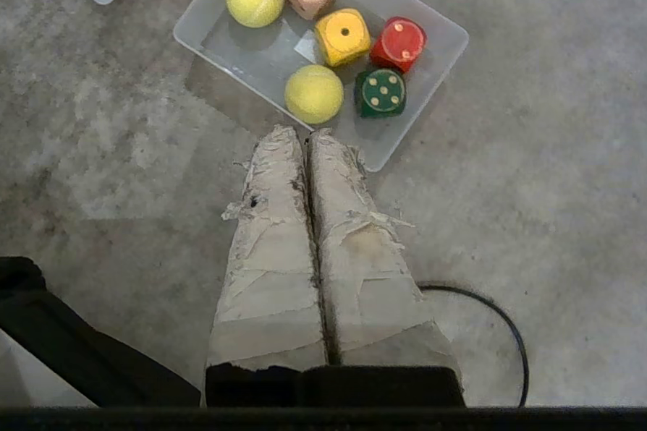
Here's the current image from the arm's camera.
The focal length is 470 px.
> What depth would a depth sensor at the camera report for the green die at pixel [378, 82]?
approximately 49.7 cm
> What gripper opening do I need for the yellow die at pixel [343, 35]?
approximately 5.4 cm
> Planning a pinch grasp: is the green die at pixel [378, 82] narrower than the 2 cm finger gap? Answer yes or no.
no
> How far does the camera sit from the yellow die at pixel [343, 35]?
approximately 49.9 cm
